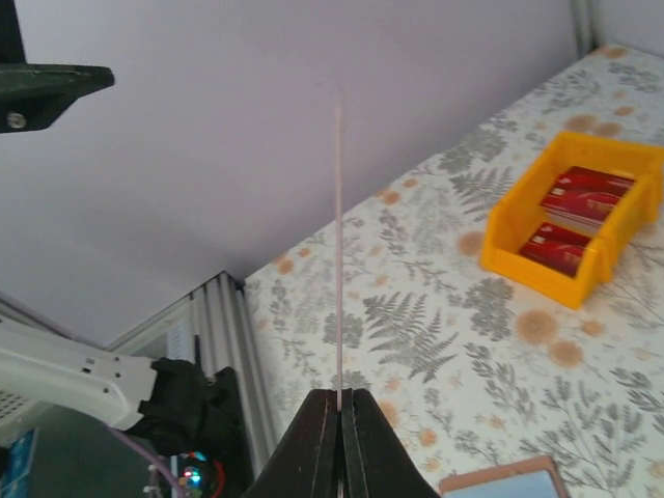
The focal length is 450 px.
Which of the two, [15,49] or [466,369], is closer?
[15,49]

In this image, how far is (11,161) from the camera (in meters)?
0.589

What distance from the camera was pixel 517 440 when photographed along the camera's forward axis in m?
0.412

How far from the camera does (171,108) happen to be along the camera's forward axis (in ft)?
1.994

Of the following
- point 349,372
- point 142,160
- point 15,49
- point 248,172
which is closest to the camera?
point 15,49

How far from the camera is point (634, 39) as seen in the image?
2.138 feet

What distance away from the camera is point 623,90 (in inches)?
24.33

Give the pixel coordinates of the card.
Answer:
(337, 239)

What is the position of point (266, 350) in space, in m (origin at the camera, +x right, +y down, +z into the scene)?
(-0.095, 0.145, 0.639)

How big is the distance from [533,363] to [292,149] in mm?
454

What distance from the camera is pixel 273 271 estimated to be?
2.433ft

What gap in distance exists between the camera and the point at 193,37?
0.565 metres

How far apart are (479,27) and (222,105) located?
40.1cm

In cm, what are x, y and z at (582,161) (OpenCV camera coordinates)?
(29.3, -10.2, 51.5)

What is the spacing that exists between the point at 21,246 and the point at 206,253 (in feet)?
0.883

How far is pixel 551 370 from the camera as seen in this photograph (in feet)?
1.429

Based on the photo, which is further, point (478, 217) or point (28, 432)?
point (28, 432)

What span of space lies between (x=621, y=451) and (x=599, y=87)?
513 millimetres
